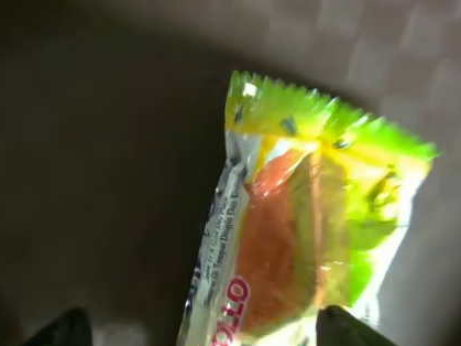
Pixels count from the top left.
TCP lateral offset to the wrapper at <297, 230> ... 0.024 metres right
